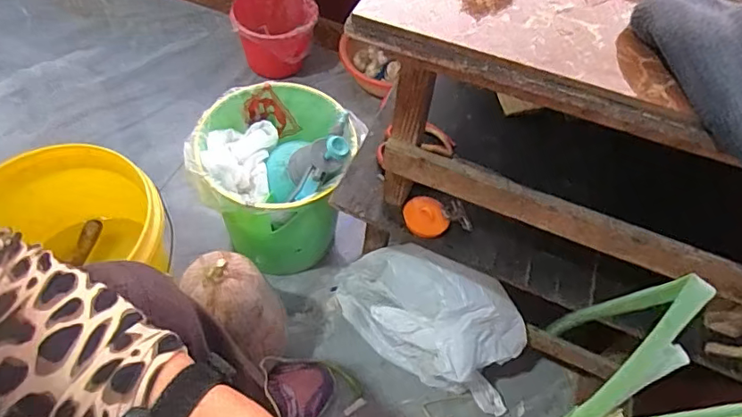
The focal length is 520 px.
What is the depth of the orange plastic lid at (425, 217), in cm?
63.8
